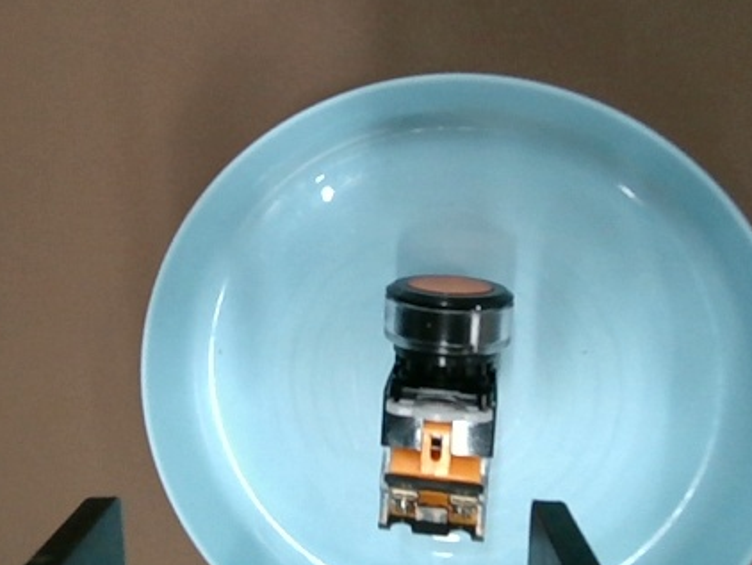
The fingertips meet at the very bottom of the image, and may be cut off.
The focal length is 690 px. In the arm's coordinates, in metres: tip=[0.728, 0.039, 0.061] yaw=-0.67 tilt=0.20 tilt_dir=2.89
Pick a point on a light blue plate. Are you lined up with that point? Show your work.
Light blue plate: at (243, 380)
Going straight down, the gripper lands at: (370, 445)
Gap right in the picture ≈ -0.040 m
Gap up in the picture ≈ 0.020 m
Picture right, in the arm's axes = (cos(yaw), sin(yaw)) = (cos(-0.67), sin(-0.67)) = (0.784, -0.621)
Picture up, in the arm's axes = (-sin(yaw), cos(yaw)) = (0.621, 0.784)
Move = gap right · picture right + gap up · picture up = -0.040 · (0.784, -0.621) + 0.020 · (0.621, 0.784) = (-0.019, 0.041) m
New position = tip + move = (0.728, 0.039) + (-0.019, 0.041) = (0.709, 0.080) m
Length of the move = √((-0.019)² + 0.041²) = 0.045 m
Lined up (within 0.02 m)? 0.045 ≥ 0.02, so no
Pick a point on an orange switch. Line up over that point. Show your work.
Orange switch: at (446, 405)
Going straight down, the gripper lands at: (370, 445)
Gap right in the picture ≈ 0.026 m
Gap up in the picture ≈ 0.025 m
Picture right, in the arm's axes = (cos(yaw), sin(yaw)) = (cos(-0.67), sin(-0.67)) = (0.784, -0.621)
Picture up, in the arm's axes = (-sin(yaw), cos(yaw)) = (0.621, 0.784)
Move = gap right · picture right + gap up · picture up = 0.026 · (0.784, -0.621) + 0.025 · (0.621, 0.784) = (0.036, 0.003) m
New position = tip + move = (0.728, 0.039) + (0.036, 0.003) = (0.764, 0.042) m
Length of the move = √(0.036² + 0.003²) = 0.036 m
Lined up before moving (within 0.02 m)? 0.036 ≥ 0.02, so no
